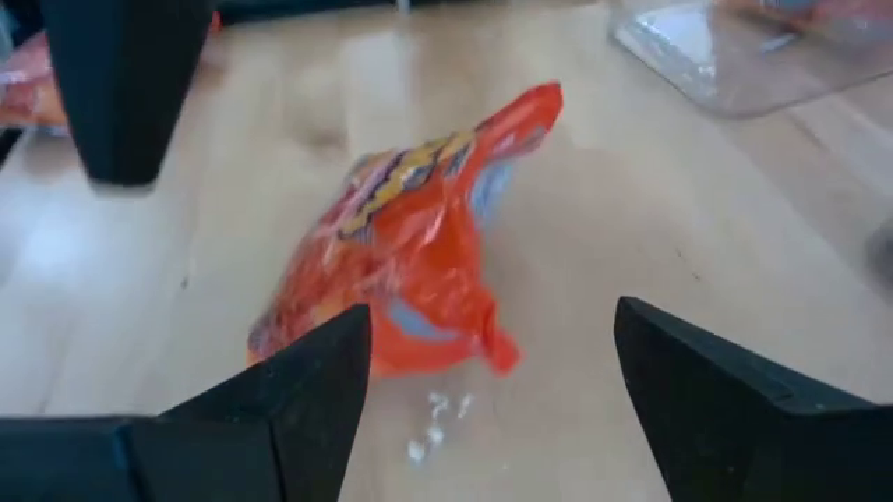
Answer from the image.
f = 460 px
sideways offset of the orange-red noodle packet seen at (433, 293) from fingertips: Left 14 mm.
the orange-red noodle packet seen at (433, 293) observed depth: 139 mm.
